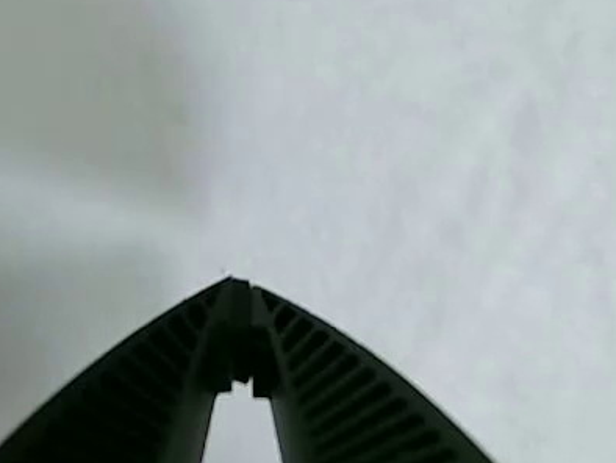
Query: camera to point (229, 196) distance pls
[A] 25 cm [B] 13 cm [C] 47 cm [D] 88 cm
Result: [B]
Query: the camera and point (363, 111) less than 7 cm apart?
[A] Yes [B] No
Result: [B]
Query: How far is point (573, 171) from where the picture was taken?
[A] 13 cm [B] 28 cm
Result: [A]
Query: depth from camera for point (501, 241)
[A] 3 cm [B] 14 cm [C] 7 cm [D] 1 cm
Result: [B]
